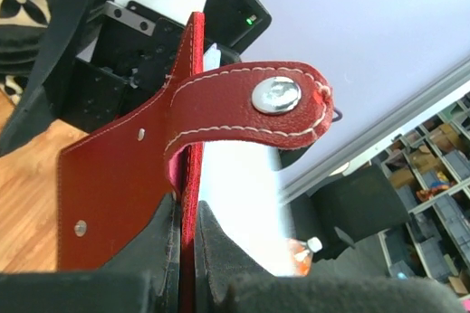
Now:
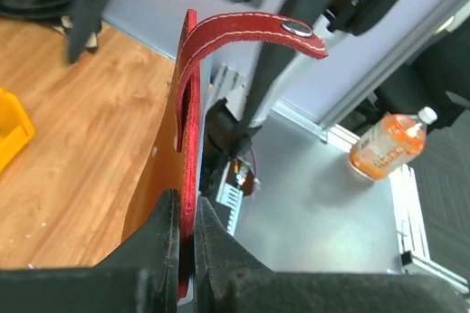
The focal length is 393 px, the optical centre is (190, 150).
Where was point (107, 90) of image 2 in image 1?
[31, 154]
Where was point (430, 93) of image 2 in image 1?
[322, 226]
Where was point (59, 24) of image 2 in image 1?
[2, 82]
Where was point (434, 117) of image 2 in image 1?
[319, 247]
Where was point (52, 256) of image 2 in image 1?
out of view
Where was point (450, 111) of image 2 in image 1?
[337, 246]
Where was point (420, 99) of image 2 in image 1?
[314, 230]
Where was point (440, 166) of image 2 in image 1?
hidden
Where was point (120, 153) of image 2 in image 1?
[27, 220]
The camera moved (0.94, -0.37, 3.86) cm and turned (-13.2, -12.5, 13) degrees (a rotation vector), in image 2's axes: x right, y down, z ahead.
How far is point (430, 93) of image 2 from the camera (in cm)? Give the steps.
Same point in image 1: (322, 226)
Lens distortion: small
With the camera's turn undone = (322, 226) rotated by (13.2, 12.5, -13) degrees = (429, 93)
Disparity in x = 429 − 430 = -1 px, too small to triangulate
Estimated depth ≈ 235.7 cm
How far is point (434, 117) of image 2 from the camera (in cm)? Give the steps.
Same point in image 1: (319, 247)
Lens distortion: small
With the camera's turn undone = (319, 247) rotated by (13.2, 12.5, -13) degrees = (429, 116)
Disparity in x = 429 − 434 = -5 px, too small to triangulate
Estimated depth ≈ 80.6 cm
